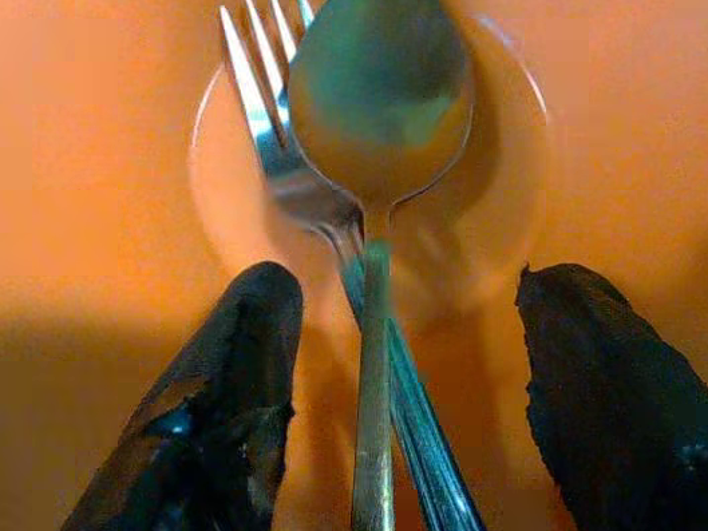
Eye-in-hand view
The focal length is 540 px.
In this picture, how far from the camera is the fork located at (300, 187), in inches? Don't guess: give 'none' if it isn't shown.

About 5.0 inches

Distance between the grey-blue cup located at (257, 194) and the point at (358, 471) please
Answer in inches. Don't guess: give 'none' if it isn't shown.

none

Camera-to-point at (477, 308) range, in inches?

About 5.0 inches

